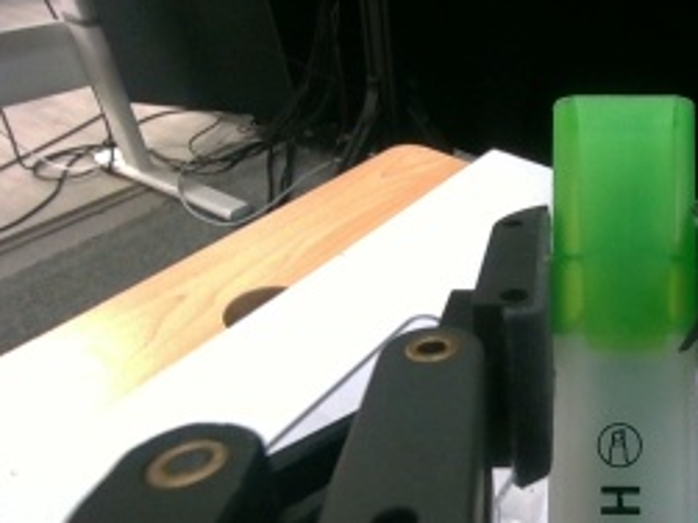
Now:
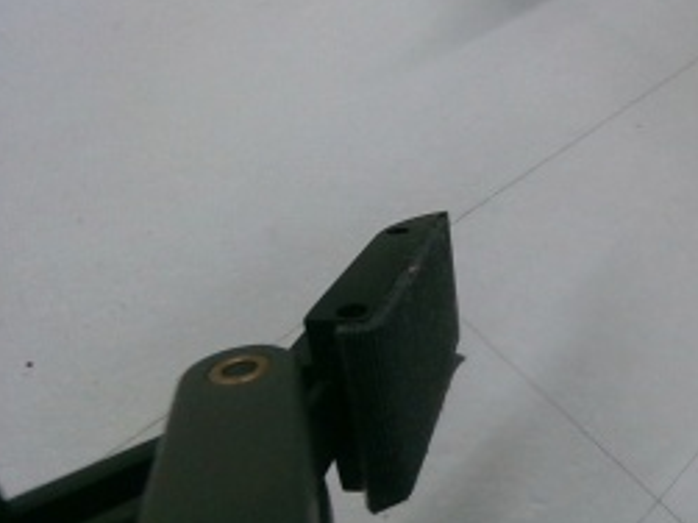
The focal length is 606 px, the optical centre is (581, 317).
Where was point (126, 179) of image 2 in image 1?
out of view
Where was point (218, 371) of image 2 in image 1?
on the gripper
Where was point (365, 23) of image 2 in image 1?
out of view
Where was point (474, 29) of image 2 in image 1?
out of view
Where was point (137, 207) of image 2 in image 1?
out of view
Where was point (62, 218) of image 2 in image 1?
out of view
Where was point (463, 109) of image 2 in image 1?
out of view
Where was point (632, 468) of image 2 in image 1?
out of view
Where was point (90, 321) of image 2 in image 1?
out of view
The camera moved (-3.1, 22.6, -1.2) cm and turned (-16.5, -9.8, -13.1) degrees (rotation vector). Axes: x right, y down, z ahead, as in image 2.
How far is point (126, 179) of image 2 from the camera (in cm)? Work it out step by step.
Same point in image 1: out of view, so can't triangulate
Depth ~ 16.5 cm
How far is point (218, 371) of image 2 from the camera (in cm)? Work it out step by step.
Same point in image 1: it moves with the camera, so can't triangulate
Depth ~ 7.5 cm
